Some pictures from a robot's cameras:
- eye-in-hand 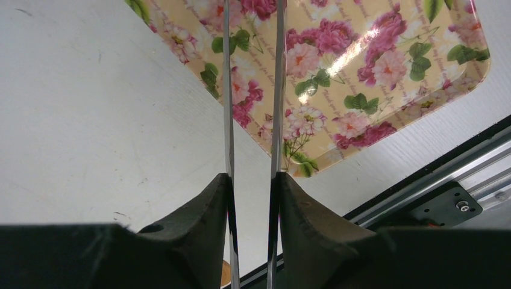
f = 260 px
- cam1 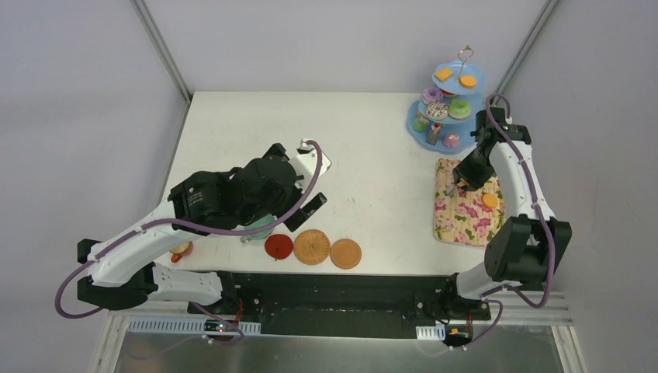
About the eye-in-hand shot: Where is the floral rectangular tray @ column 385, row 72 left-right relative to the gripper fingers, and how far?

Right 4.9 in

